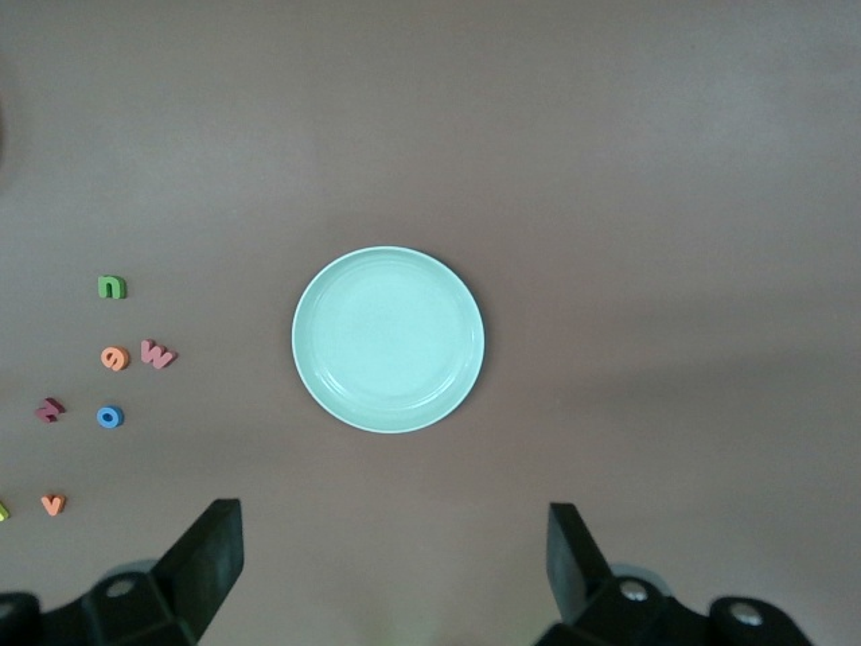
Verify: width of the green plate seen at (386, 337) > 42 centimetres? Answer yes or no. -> no
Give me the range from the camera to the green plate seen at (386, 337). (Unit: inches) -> around 22.0 inches
